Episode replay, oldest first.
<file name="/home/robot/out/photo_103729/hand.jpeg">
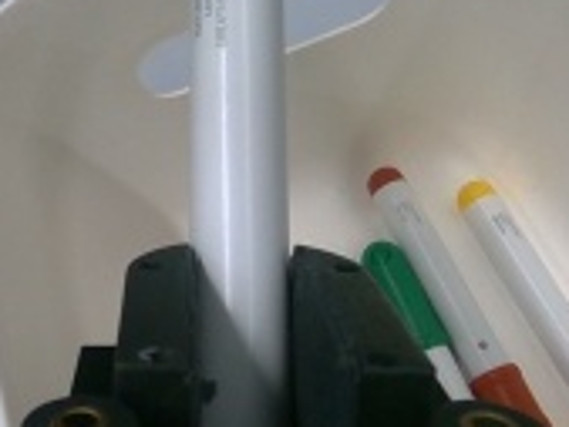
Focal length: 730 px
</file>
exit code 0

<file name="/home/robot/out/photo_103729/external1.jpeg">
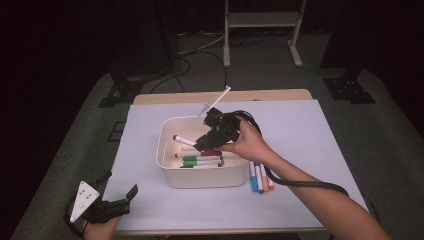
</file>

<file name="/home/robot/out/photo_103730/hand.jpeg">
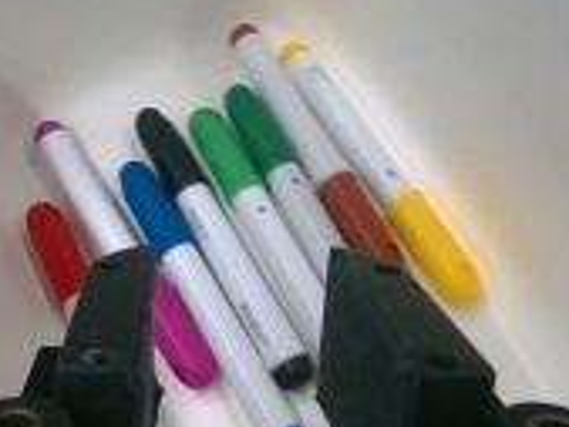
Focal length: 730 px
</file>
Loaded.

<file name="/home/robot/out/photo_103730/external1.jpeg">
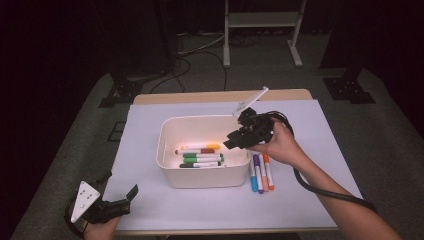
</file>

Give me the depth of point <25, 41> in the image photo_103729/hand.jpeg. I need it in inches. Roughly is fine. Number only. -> 7
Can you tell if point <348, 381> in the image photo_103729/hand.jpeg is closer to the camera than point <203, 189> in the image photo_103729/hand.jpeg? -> yes
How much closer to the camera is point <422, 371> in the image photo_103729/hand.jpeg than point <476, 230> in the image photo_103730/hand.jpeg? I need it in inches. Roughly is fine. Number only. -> 9
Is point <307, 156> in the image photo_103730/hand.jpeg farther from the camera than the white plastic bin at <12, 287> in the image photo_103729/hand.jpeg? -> yes
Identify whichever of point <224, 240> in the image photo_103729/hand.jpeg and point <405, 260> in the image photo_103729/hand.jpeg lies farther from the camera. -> point <405, 260> in the image photo_103729/hand.jpeg
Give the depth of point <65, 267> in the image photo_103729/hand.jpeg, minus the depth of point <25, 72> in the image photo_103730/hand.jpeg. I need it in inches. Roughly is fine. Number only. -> -4
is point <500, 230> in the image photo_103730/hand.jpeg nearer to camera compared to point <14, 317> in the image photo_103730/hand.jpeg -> no
